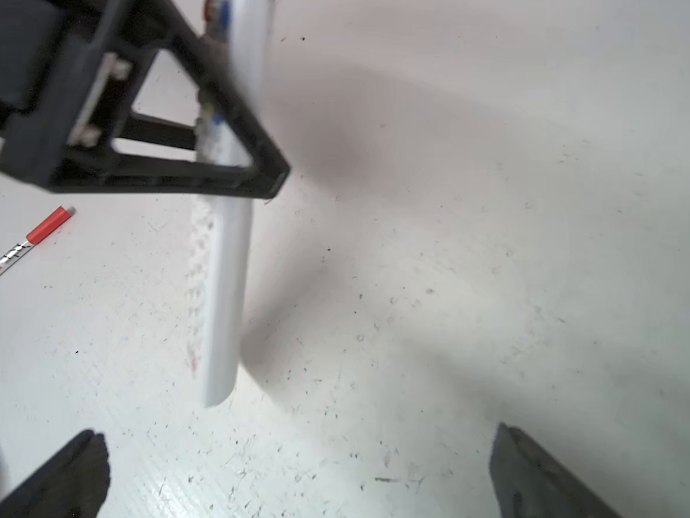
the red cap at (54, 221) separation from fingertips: 0.365 m
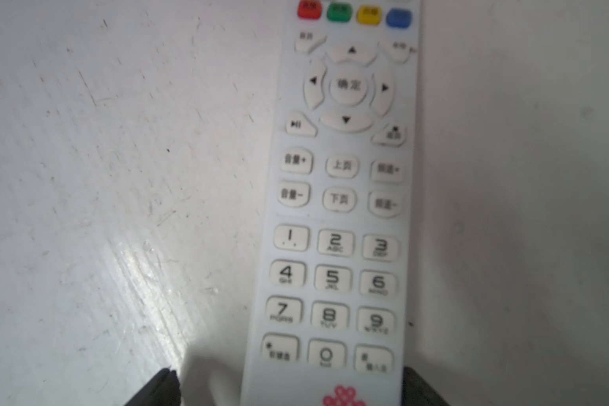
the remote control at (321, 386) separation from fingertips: 0.016 m
